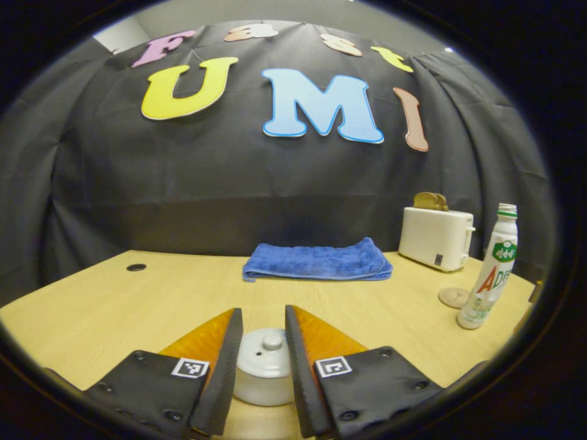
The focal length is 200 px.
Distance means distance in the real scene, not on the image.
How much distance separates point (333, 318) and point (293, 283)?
15.1 centimetres

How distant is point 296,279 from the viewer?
427 millimetres

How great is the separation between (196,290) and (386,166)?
25.43 inches

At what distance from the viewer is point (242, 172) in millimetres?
503

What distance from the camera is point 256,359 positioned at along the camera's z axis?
98 millimetres

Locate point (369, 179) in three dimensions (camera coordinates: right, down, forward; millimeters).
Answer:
(231, -138, 549)

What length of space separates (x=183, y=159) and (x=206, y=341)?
0.549m

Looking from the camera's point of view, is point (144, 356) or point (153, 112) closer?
point (144, 356)

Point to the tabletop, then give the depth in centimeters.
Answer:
(112, 305), 19.9 centimeters

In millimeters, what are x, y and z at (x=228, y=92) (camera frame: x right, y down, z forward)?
(-177, -459, 464)

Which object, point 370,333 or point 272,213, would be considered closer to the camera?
point 370,333

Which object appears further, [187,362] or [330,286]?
[330,286]

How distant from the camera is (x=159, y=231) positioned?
0.506 metres

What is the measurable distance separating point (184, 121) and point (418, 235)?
0.800 m

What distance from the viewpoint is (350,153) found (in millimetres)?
530

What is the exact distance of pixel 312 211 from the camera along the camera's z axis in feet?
1.795

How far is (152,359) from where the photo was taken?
0.050 m

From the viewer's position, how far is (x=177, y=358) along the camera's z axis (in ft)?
0.190

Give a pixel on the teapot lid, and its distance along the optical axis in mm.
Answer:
(265,357), 100 mm
